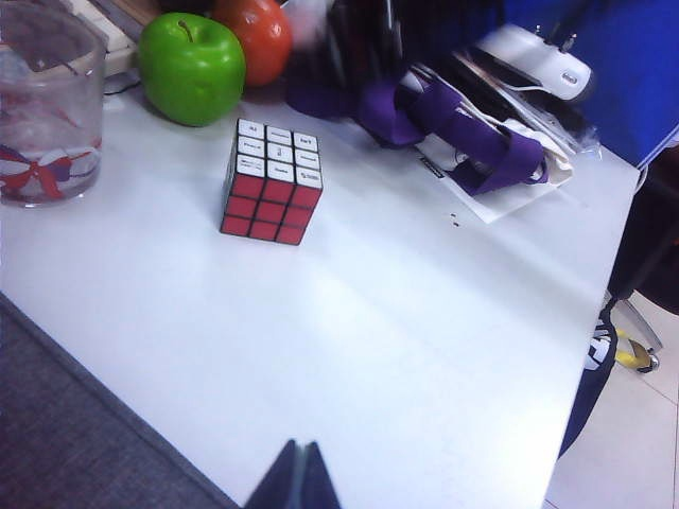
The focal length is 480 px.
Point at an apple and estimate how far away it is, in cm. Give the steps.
Location: (192, 60)
Opposite edges: (139, 69), (244, 69)
Span in pixels = 244 - 139 = 105 px
Physical span ≈ 7.4 cm
Depth = focal length × physical span / span in pixels = 480 × 7.4 / 105 = 33.8 cm
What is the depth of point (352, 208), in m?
0.393
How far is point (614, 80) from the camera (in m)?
0.592
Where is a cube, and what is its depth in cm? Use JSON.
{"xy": [274, 179], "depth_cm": 29.2}
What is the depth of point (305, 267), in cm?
33.3
